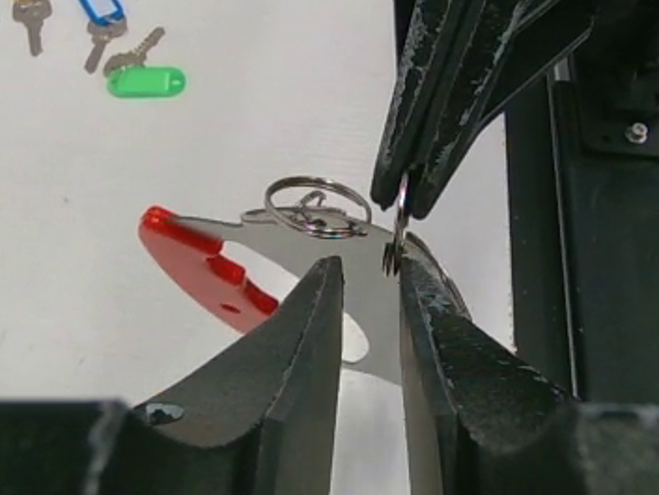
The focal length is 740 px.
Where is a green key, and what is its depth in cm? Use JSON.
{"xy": [133, 81], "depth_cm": 46.6}
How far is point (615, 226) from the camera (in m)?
0.441
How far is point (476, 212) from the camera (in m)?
0.443
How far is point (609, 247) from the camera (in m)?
0.433
